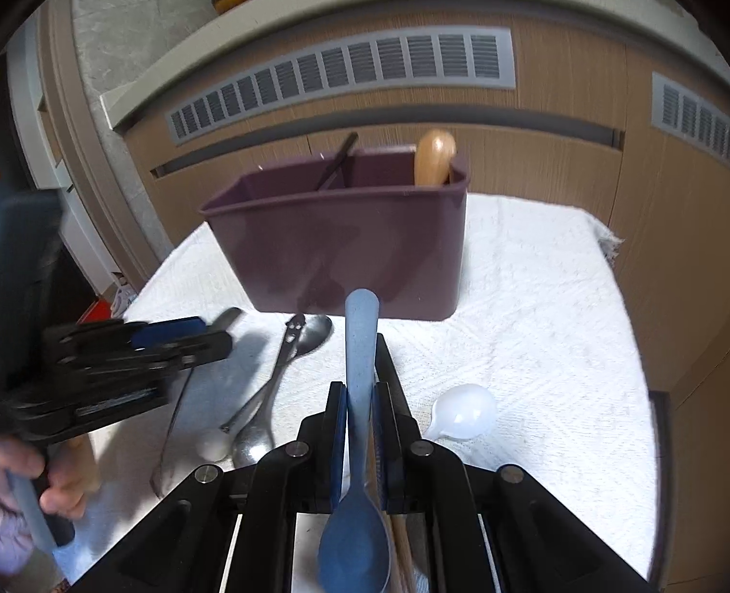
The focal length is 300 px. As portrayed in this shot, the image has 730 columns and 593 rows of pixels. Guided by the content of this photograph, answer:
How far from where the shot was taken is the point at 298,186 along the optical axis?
0.791 ft

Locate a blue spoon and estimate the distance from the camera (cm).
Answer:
(358, 420), 11.3 cm

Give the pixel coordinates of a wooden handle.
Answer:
(433, 158)

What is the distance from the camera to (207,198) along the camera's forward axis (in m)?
0.533

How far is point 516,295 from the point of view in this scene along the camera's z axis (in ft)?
0.720

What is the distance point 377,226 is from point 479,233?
16.9 cm

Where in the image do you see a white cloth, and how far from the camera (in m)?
[544,295], 0.214 m

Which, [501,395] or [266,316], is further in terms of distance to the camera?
[266,316]

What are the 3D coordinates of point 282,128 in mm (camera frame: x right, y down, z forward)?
(-124, -260, 393)

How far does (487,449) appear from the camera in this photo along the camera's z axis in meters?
0.139

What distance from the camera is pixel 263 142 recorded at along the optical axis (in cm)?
42.1

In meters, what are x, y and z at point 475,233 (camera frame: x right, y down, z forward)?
(0.115, -0.066, 0.291)

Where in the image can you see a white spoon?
(466, 411)

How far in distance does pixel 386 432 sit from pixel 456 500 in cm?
3.5

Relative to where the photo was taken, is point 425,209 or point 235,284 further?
point 235,284

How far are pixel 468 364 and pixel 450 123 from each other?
29.8 cm

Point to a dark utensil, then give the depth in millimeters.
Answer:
(337, 162), 214 millimeters

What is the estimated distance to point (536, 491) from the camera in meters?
0.052

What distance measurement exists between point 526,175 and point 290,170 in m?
0.287

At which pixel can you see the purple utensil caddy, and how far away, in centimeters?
(346, 247), 18.4 centimeters

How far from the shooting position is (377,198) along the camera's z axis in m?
0.156

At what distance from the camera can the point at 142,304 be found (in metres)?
0.307

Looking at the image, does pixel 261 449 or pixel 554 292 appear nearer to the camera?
pixel 261 449
